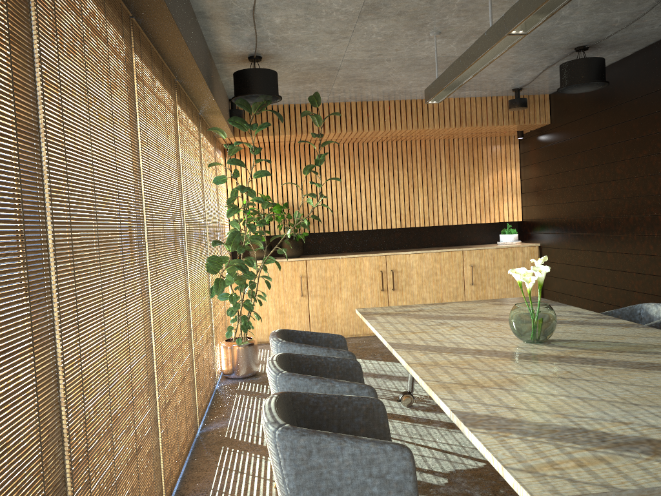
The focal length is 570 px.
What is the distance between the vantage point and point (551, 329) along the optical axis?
11.7 ft

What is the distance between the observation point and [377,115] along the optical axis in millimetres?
8231

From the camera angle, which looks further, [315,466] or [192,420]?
[192,420]

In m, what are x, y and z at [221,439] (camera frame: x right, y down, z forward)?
(-0.92, 1.62, 4.83)

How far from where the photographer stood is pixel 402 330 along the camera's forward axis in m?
4.30

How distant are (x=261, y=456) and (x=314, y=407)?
1.74 meters

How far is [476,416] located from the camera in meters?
2.37

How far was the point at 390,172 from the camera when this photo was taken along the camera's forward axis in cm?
942

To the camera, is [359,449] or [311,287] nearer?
[359,449]

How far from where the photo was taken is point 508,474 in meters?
1.84

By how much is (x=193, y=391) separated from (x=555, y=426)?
3405mm

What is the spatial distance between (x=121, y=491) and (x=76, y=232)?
4.17 ft

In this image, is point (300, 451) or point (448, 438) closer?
point (300, 451)

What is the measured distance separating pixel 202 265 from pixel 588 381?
4040 mm

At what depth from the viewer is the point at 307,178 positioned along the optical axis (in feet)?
30.5

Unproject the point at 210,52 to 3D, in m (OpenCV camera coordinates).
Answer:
(-1.17, -1.89, 5.54)

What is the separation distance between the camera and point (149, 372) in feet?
11.0

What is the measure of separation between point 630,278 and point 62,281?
647cm

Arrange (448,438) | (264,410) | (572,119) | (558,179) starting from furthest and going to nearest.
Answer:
(558,179) > (572,119) > (448,438) > (264,410)

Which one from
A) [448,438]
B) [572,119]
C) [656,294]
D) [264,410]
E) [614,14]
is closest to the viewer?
[264,410]

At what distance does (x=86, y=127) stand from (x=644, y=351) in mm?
3173

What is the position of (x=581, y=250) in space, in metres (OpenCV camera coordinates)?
(3.42, 0.04, 7.80)

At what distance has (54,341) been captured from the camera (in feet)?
6.61
